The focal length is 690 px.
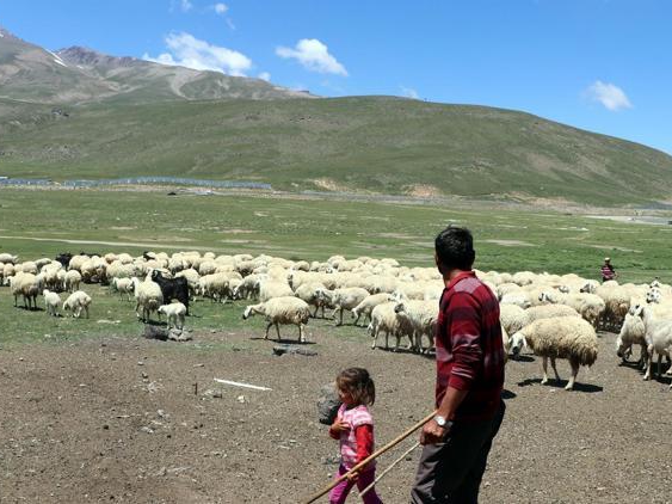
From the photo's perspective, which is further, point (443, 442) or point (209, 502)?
point (209, 502)

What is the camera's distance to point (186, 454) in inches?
382

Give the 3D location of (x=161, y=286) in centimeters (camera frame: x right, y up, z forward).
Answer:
(-557, -109, 2193)

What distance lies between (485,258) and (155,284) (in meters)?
27.1

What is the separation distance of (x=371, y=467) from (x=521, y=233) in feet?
217

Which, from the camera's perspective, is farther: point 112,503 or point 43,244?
point 43,244

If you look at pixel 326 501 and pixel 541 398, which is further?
pixel 541 398

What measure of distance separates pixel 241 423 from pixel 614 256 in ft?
140

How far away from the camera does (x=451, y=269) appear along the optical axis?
17.9ft

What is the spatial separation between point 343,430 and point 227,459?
3.68 meters

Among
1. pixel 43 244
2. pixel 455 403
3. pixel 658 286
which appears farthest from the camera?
pixel 43 244

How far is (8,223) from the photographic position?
55.7m

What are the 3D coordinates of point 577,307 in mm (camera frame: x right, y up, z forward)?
(7230, -1666, 20572)

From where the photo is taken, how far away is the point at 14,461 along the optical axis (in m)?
8.99

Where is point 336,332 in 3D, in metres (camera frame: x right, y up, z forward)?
(0.00, -2.36, 20.11)

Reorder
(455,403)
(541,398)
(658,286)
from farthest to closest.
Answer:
(658,286) > (541,398) > (455,403)

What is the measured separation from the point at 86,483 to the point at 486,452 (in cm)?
541

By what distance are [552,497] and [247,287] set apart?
17658 mm

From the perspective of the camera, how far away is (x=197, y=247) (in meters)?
42.9

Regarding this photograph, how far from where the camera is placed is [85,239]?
151 ft

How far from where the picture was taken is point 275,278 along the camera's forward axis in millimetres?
25111

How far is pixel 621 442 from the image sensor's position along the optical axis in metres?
11.1

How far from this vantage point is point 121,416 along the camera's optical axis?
10.8m
